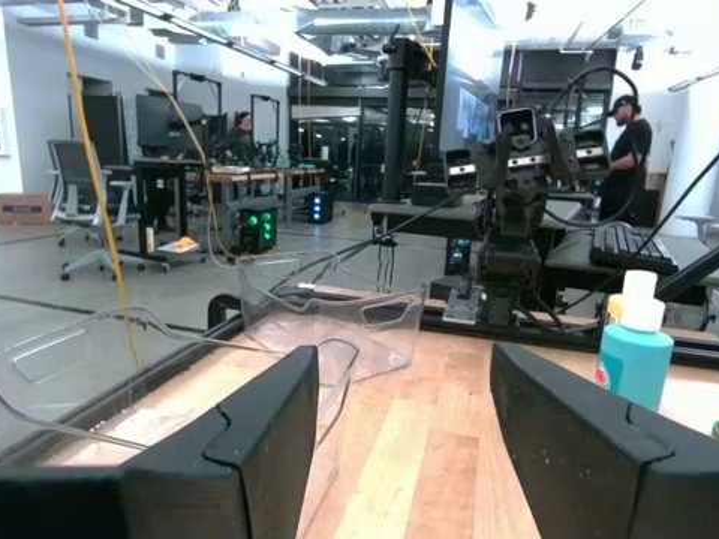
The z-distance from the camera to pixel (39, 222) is 549 centimeters.
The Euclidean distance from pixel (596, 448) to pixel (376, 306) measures 49 centimeters.
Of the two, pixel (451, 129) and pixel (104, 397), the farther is pixel (451, 129).
